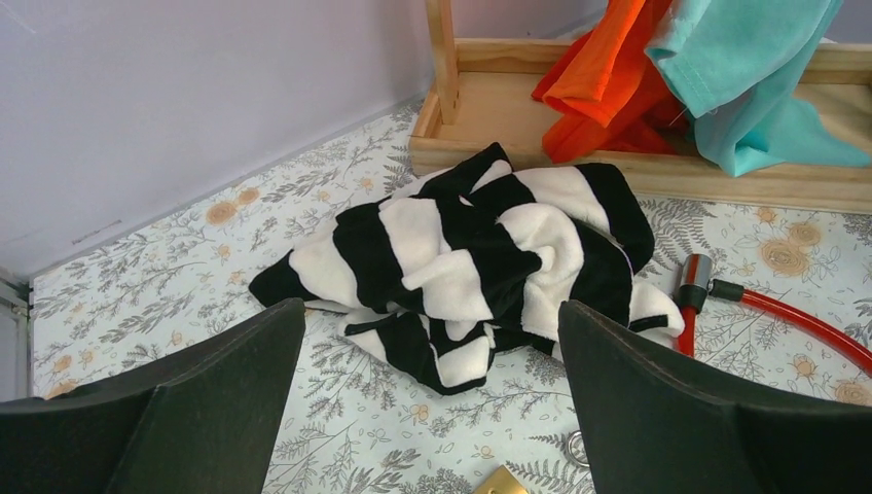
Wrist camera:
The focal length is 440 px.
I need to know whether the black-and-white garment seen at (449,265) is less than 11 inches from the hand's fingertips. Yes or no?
Yes
